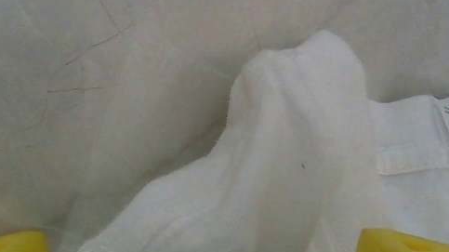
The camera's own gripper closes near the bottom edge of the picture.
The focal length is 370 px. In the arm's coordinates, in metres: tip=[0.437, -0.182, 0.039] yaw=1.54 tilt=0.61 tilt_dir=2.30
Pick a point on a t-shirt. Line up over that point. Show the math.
T-shirt: pixel (278, 166)
Where the gripper would land: (201, 249)
Gap right in the image ≈ 0.019 m
Gap up in the image ≈ 0.021 m
Image right, in the arm's axes = (cos(yaw), sin(yaw)) = (cos(1.54), sin(1.54)) = (0.031, 1.000)
Image up, in the arm's axes = (-sin(yaw), cos(yaw)) = (-1.000, 0.031)
Move = gap right · image right + gap up · image up = 0.019 · (0.031, 1.000) + 0.021 · (-1.000, 0.031) = (-0.020, 0.020) m
Target = tip + move = (0.437, -0.182) + (-0.020, 0.020) = (0.417, -0.162) m
Length of the move = √((-0.020)² + 0.020²) = 0.028 m
Already lined up (within 0.02 m)? 0.028 ≥ 0.02, so no
